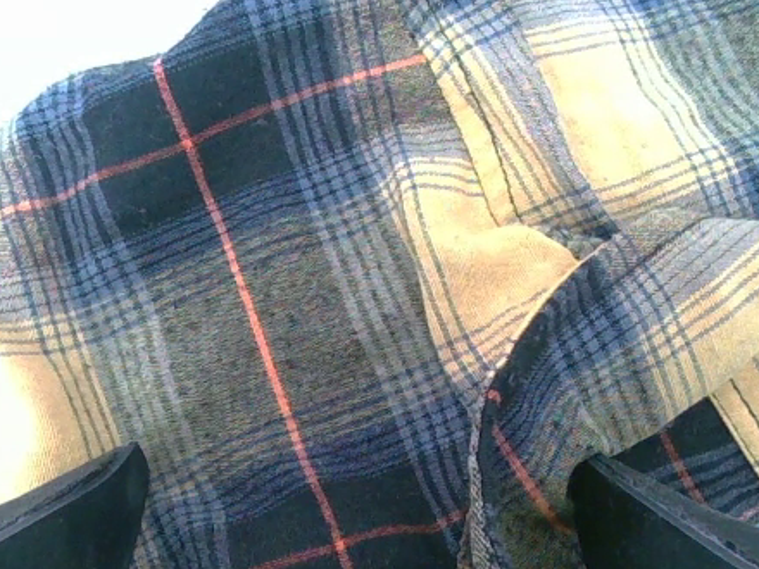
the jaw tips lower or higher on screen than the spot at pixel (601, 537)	higher
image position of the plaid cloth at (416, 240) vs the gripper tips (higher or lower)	higher
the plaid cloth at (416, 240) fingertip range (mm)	51
